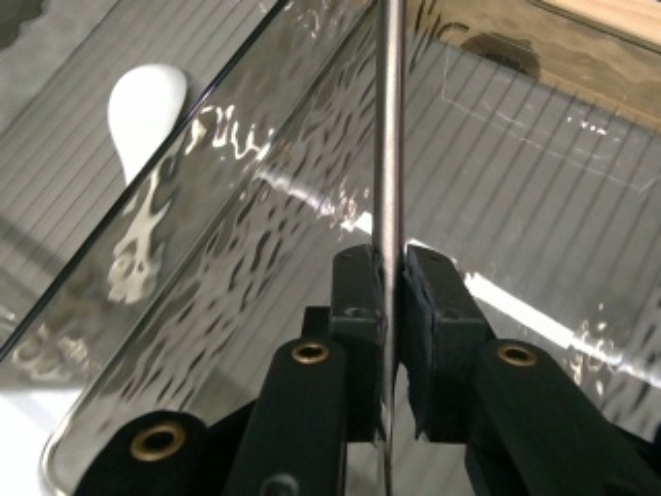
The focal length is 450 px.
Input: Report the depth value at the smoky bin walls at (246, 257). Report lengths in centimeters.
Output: I'd estimate 17.9 cm.
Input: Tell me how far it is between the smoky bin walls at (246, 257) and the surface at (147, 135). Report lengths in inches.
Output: About 3.9 in.
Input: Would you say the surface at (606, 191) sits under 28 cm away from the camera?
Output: yes
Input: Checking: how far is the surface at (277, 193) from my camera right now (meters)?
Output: It's 0.174 m away.
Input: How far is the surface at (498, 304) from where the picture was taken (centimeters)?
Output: About 19.6 cm.
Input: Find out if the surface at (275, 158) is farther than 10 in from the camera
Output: no
